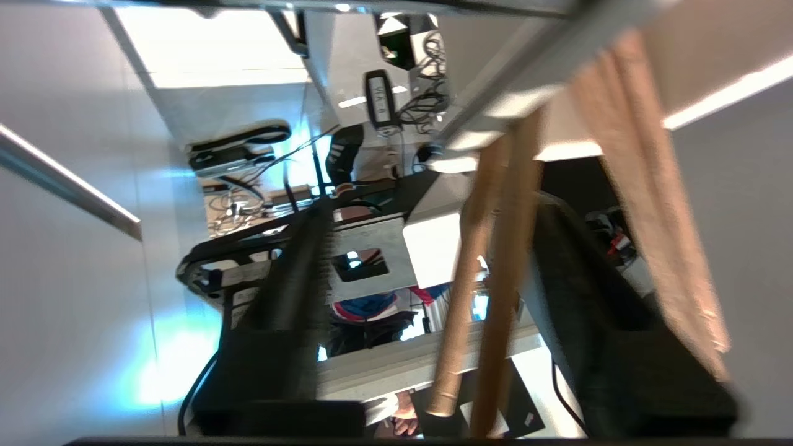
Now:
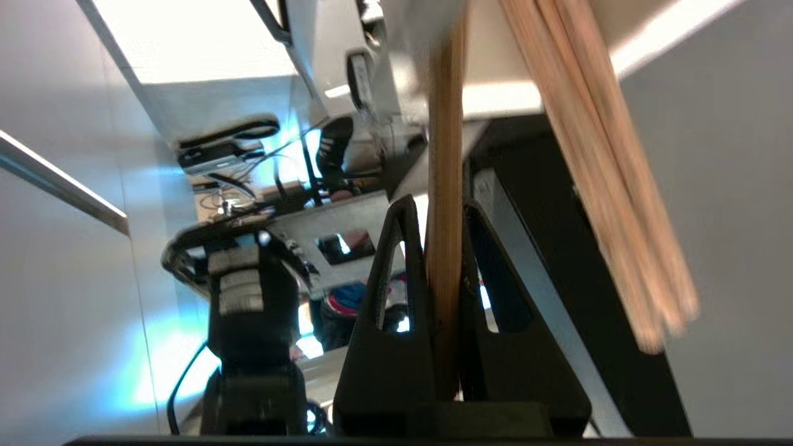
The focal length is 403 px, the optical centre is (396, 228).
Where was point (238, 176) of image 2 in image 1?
[247, 179]
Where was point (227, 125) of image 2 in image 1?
[239, 130]
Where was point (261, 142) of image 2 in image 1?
[272, 147]
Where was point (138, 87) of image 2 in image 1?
[154, 91]
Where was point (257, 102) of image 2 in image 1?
[270, 108]
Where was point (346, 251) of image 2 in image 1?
[353, 265]
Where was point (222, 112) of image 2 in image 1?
[235, 117]
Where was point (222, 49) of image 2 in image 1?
[237, 57]
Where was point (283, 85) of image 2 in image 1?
[296, 93]
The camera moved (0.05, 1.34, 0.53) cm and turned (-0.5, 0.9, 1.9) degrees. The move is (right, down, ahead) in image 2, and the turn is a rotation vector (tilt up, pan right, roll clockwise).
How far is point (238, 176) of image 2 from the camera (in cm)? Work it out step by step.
Match in image 1: (247, 179)
Lens distortion: small
With the camera's turn undone = (247, 179) rotated by (0.5, -0.9, -1.9) degrees = (238, 180)
Disparity in y = 180 - 176 = 4 px, too small to triangulate
Depth ≈ 133.2 cm
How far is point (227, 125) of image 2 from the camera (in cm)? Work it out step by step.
Match in image 1: (239, 130)
Lens distortion: small
With the camera's turn undone = (239, 130) rotated by (0.5, -0.9, -1.9) degrees = (228, 131)
Disparity in y = 131 - 125 = 6 px, too small to triangulate
Depth ≈ 107.3 cm
